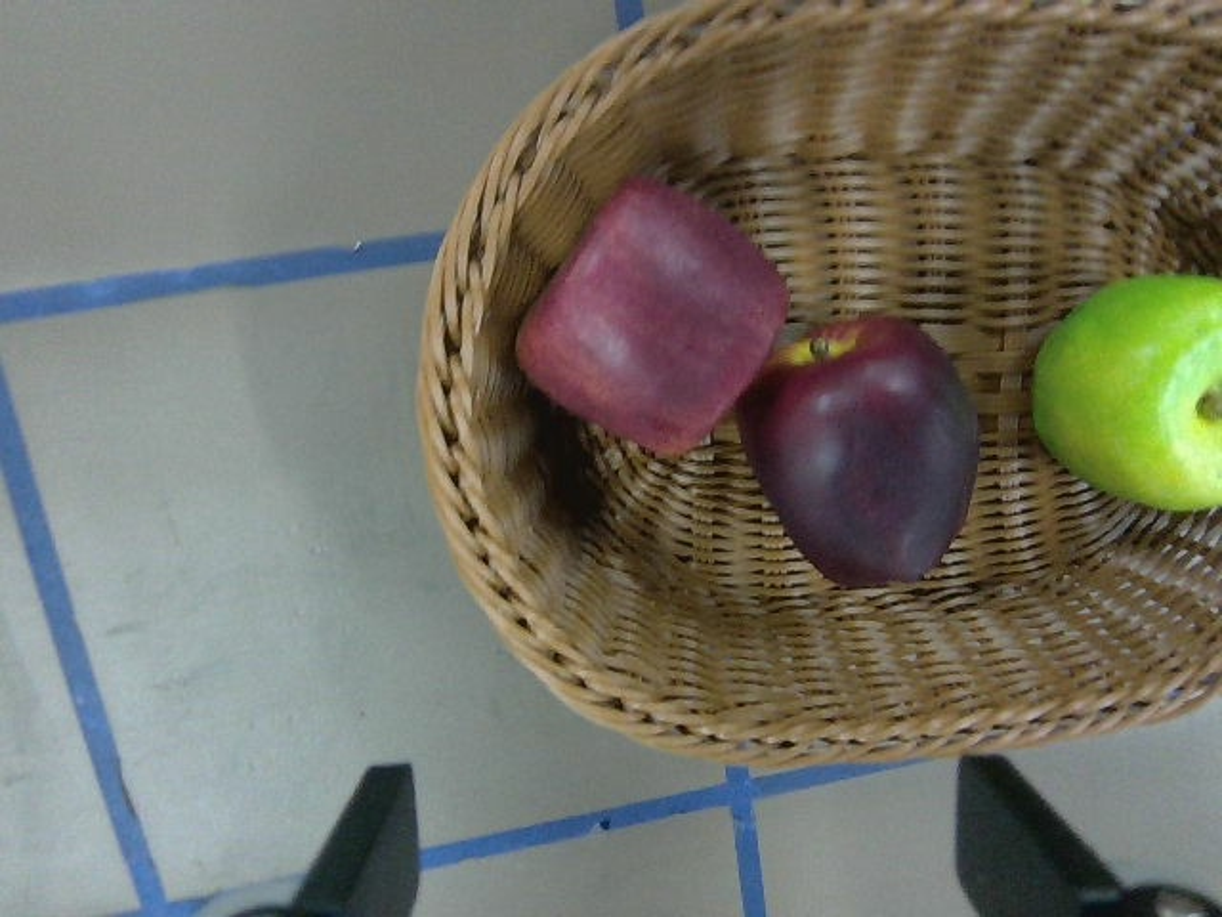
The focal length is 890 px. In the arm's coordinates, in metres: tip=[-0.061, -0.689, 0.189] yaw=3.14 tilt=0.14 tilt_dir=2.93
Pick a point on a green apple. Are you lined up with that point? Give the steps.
Green apple: at (1127, 390)
Where the gripper would land: (589, 562)
Gap right in the image ≈ 0.172 m
Gap up in the image ≈ 0.057 m
Image right, in the arm's axes = (cos(yaw), sin(yaw)) = (cos(3.14), sin(3.14)) = (-1.000, 0.002)
Image up, in the arm's axes = (-sin(yaw), cos(yaw)) = (-0.002, -1.000)
Move = gap right × image right + gap up × image up = 0.172 × (-1.000, 0.002) + 0.057 × (-0.002, -1.000) = (-0.172, -0.057) m
Target = tip + move = (-0.061, -0.689) + (-0.172, -0.057) = (-0.233, -0.746) m
Distance to move = √((-0.172)² + (-0.057)²) = 0.181 m
Lined up (within 0.02 m)? 0.181 ≥ 0.02, so no
